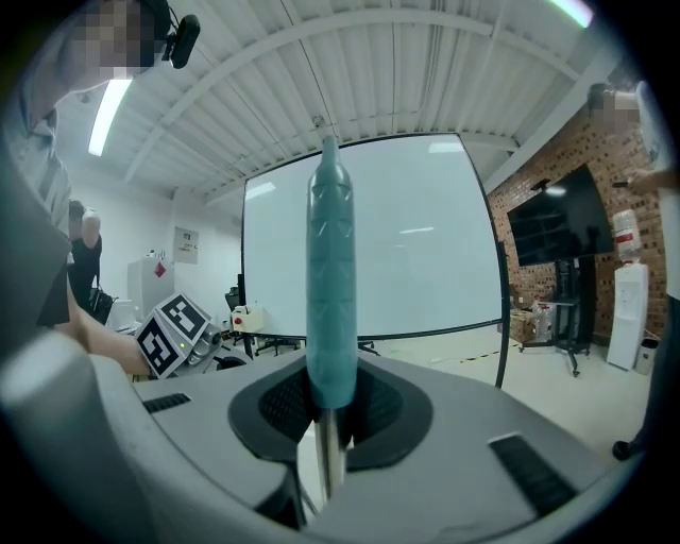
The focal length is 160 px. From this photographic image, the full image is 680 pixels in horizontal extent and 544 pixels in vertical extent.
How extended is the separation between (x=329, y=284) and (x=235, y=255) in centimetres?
370.3

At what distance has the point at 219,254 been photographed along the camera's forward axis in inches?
105.28

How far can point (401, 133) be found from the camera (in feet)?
5.227

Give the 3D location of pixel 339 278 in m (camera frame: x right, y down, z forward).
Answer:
(0.002, 0.004, 0.069)

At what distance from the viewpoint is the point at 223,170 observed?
174.5 centimetres

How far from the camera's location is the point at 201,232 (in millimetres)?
2280

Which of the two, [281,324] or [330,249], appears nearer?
[330,249]

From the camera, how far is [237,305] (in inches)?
98.33

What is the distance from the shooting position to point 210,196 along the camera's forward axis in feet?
7.352

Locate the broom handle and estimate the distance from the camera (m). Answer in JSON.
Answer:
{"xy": [329, 287], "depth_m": 0.069}

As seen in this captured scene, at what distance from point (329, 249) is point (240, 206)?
3.591 m

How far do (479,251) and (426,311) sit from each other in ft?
1.027

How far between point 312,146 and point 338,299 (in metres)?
2.370

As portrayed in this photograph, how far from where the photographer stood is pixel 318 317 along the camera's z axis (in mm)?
70

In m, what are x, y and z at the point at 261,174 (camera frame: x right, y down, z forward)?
(-0.391, -0.503, 0.737)

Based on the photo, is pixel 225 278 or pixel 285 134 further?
pixel 225 278

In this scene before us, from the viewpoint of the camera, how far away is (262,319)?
2.238ft

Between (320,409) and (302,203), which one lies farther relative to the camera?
(302,203)

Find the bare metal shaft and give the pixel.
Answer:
[329, 456]
